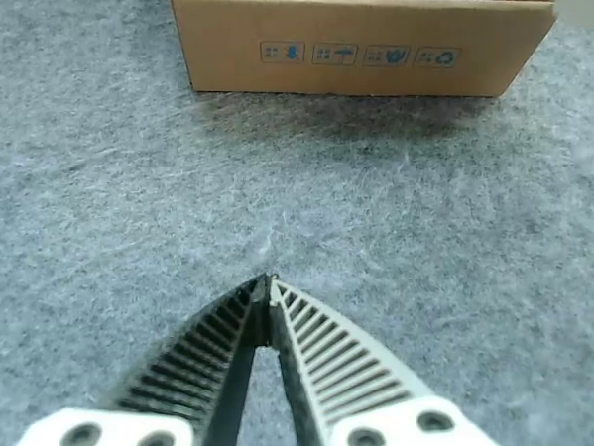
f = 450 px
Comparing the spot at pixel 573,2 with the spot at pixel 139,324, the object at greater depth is the spot at pixel 573,2.
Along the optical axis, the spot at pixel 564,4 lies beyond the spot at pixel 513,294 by 0.066 metres.
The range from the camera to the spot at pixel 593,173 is 0.197 metres.
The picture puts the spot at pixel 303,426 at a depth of 0.087 metres.
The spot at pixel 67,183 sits 0.187 metres from the camera.
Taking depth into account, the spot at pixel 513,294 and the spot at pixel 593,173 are 0.072 metres apart.
